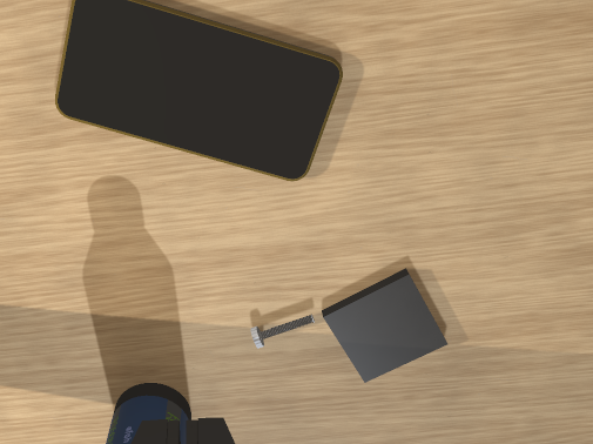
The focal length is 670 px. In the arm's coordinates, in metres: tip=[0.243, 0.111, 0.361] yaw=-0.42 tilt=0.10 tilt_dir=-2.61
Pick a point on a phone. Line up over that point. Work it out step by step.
Phone: pixel (194, 83)
Spot straight below the gripper: (219, 83)
Gap right in the picture ≈ -0.013 m
Gap up in the picture ≈ 0.000 m
Picture right, in the arm's axes = (cos(yaw), sin(yaw)) = (cos(-0.42), sin(-0.42)) = (0.913, -0.408)
Picture up, in the arm's axes = (-sin(yaw), cos(yaw)) = (0.408, 0.913)
Move = gap right × picture right + gap up × picture up = -0.013 × (0.913, -0.408) + 0.000 × (0.408, 0.913) = (-0.012, 0.005) m
Goal = tip + move = (0.243, 0.111) + (-0.012, 0.005) = (0.231, 0.116) m
Length of the move = √((-0.012)² + 0.005²) = 0.013 m
Lined up before the move (within 0.02 m)? 0.013 < 0.02, so yes
